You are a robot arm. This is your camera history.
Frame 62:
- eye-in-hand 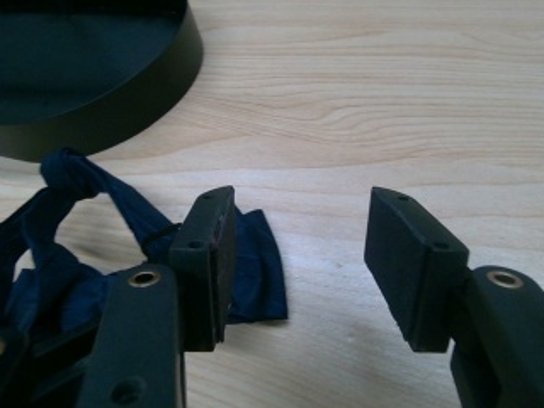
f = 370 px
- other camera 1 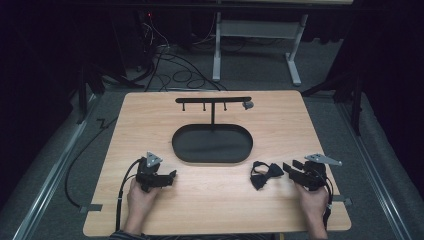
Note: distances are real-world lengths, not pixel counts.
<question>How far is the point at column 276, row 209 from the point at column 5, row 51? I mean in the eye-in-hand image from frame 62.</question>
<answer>271 mm</answer>
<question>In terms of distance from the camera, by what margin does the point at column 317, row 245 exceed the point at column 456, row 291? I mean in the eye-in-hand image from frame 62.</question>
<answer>77 mm</answer>
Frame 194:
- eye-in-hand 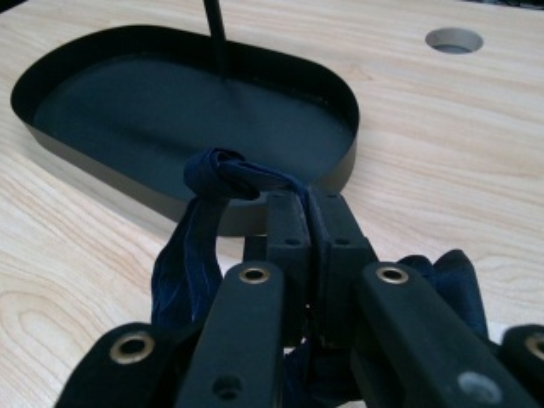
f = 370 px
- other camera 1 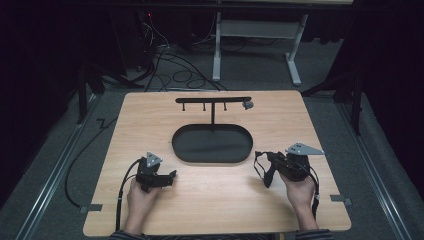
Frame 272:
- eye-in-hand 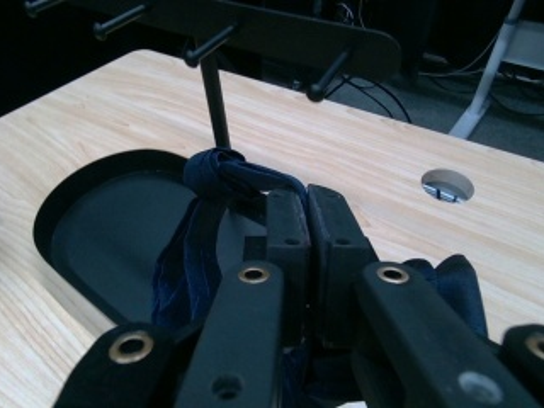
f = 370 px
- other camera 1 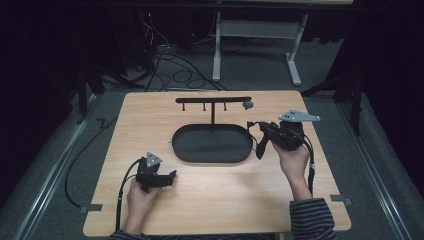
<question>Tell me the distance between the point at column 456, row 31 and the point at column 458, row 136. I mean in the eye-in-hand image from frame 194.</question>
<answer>160 mm</answer>
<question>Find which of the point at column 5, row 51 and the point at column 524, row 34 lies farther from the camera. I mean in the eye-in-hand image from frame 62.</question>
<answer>The point at column 5, row 51</answer>
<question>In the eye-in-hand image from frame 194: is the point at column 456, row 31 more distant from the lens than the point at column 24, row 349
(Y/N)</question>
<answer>Y</answer>
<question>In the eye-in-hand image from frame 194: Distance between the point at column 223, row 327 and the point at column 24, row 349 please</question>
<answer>185 mm</answer>
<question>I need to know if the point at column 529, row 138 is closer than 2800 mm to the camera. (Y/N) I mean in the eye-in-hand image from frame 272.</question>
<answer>Y</answer>
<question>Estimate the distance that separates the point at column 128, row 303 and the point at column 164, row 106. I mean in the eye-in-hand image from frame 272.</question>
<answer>303 mm</answer>
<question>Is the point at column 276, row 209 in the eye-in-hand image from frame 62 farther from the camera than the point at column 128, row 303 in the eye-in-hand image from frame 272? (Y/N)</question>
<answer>N</answer>
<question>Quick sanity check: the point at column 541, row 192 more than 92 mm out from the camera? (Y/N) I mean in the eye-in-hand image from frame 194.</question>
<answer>Y</answer>
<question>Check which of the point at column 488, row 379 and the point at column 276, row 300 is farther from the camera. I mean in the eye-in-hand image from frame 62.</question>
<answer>The point at column 276, row 300</answer>
